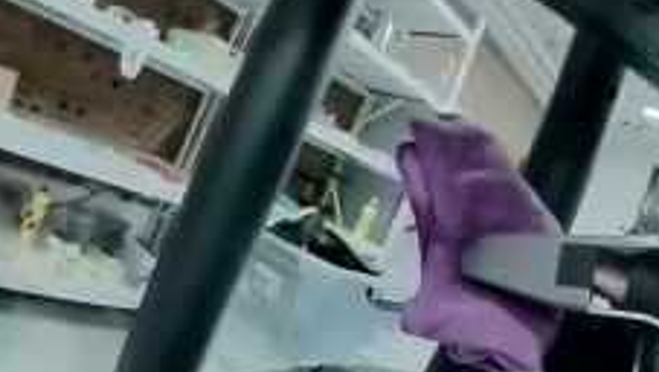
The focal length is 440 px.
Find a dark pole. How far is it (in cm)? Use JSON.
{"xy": [256, 135], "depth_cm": 22.8}
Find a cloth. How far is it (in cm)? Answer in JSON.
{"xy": [463, 187], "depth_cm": 22.6}
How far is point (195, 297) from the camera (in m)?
0.228
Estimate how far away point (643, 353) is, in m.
0.160
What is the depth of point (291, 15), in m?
0.228
